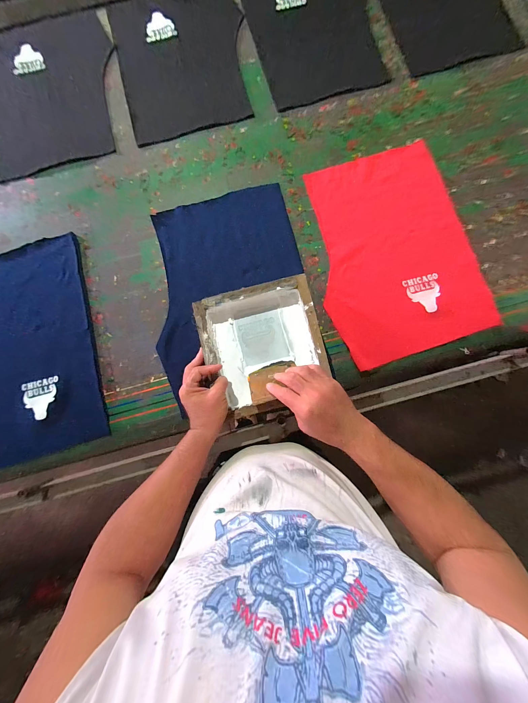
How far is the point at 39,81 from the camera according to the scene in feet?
2.089

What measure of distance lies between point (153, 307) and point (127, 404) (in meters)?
0.222

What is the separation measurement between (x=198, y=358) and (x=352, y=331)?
0.337m

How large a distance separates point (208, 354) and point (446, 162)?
0.734m

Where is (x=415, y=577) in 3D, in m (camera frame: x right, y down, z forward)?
(0.150, 0.224, 0.239)

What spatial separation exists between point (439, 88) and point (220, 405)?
3.120 ft

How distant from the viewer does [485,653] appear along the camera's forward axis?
0.178m

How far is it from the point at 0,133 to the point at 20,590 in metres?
2.121

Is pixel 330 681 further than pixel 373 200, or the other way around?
pixel 373 200

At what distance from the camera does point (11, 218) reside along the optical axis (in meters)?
0.583

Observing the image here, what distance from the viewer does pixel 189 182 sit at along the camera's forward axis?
590mm

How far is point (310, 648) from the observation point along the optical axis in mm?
185

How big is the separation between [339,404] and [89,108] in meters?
0.939

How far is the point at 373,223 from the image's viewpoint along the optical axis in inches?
22.15

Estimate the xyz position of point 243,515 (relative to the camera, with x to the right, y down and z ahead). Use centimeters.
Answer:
(-2.6, 20.6, 30.1)

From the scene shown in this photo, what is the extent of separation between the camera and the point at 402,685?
0.526 ft

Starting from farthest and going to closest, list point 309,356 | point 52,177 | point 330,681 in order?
1. point 52,177
2. point 309,356
3. point 330,681

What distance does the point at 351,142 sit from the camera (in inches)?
23.63

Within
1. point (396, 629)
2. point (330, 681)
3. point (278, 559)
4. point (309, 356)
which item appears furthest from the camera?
point (309, 356)

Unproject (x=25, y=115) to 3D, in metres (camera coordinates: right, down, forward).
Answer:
(-0.619, -0.612, 0.624)

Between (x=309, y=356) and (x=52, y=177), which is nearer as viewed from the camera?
(x=309, y=356)

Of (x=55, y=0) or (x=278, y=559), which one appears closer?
(x=278, y=559)

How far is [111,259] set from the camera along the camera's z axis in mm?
566
